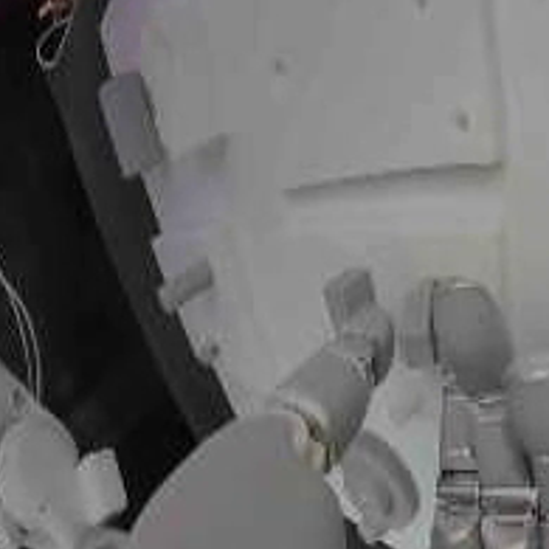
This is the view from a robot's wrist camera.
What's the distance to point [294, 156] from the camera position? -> about 0.167m
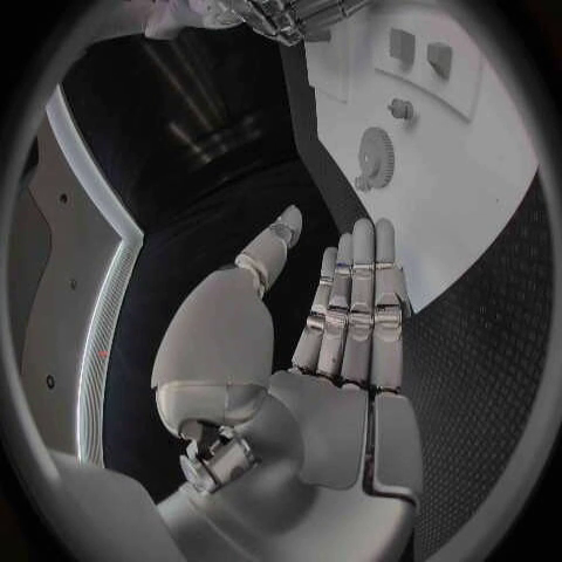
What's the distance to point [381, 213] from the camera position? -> about 0.190m
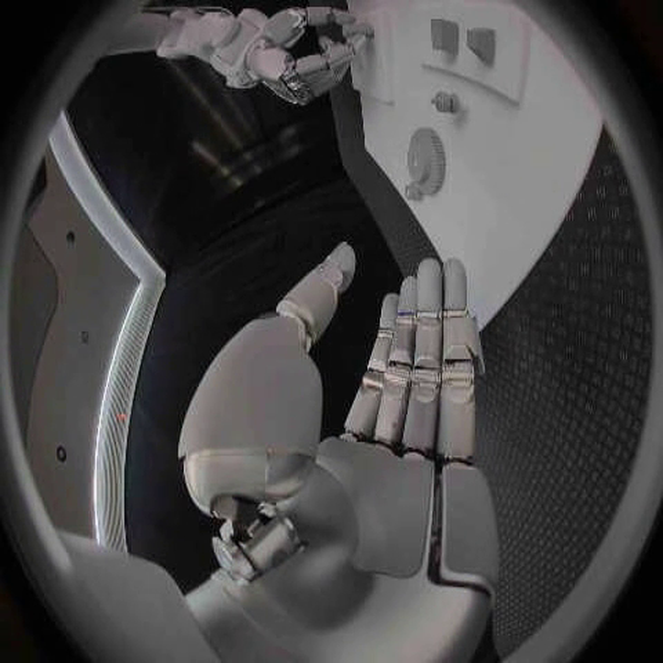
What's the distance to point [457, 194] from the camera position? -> about 0.139m
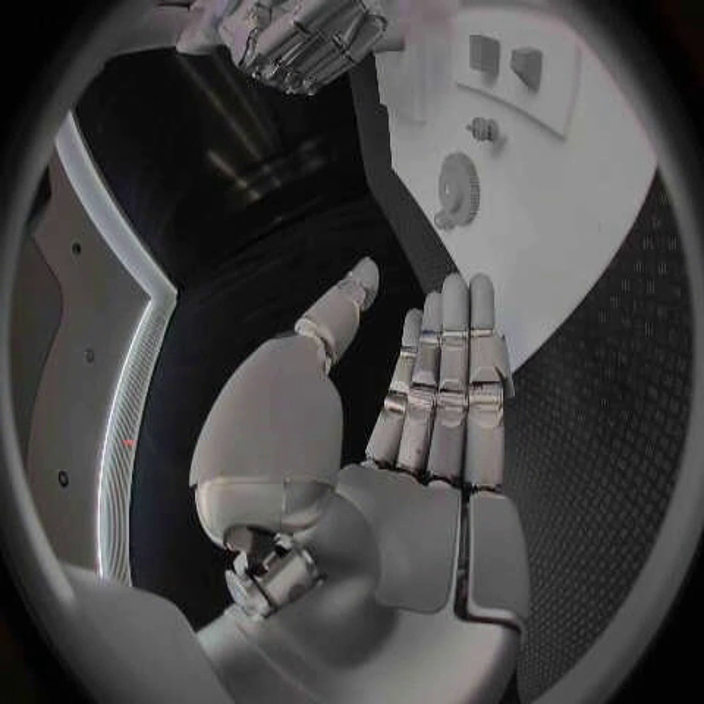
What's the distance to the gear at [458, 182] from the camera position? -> about 0.148m
